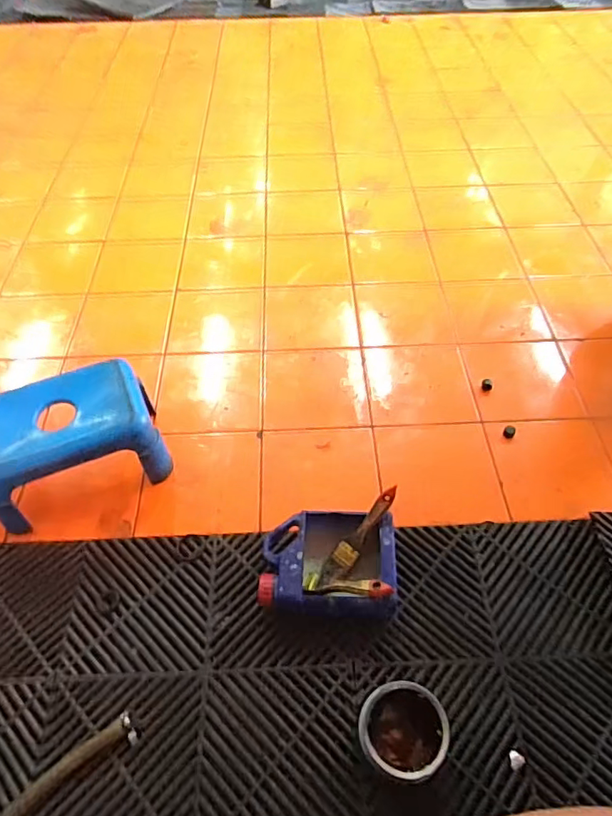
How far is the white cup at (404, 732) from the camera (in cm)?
64.6
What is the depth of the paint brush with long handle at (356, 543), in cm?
78.8
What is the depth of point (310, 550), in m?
0.750
